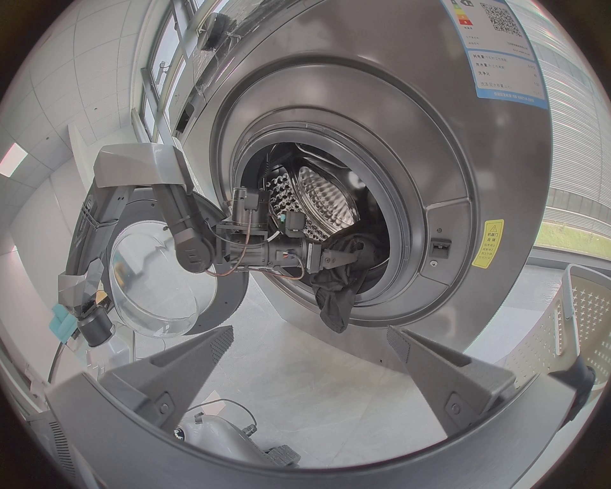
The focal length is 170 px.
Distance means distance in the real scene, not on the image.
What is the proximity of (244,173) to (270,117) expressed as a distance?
0.11 m

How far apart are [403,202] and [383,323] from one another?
231 millimetres

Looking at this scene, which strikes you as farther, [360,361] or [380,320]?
[360,361]

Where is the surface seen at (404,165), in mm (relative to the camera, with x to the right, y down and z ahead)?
(87, -69, 124)

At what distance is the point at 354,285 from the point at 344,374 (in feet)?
1.20

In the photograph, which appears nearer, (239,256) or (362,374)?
(239,256)

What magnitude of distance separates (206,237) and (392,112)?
237 mm

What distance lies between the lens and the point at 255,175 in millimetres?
293

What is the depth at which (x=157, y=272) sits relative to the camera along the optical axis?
30.5 cm

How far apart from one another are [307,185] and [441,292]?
479 mm

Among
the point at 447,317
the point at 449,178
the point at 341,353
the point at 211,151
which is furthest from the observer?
the point at 341,353

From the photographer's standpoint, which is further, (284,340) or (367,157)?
(284,340)

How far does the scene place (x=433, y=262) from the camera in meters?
0.16

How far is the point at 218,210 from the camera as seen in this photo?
34.4 cm

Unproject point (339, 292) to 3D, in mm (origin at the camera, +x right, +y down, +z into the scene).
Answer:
(59, 86, 283)

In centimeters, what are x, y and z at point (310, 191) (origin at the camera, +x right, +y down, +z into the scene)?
(1.4, -17.7, 54.0)

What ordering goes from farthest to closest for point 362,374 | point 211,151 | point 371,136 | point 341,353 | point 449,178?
1. point 341,353
2. point 362,374
3. point 211,151
4. point 371,136
5. point 449,178

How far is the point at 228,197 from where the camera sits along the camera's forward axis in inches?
13.24

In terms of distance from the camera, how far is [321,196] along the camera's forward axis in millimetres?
529

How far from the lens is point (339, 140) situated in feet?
0.47

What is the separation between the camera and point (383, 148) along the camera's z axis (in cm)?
12.6

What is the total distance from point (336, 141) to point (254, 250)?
6.29 inches

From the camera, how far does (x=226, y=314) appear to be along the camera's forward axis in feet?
1.43
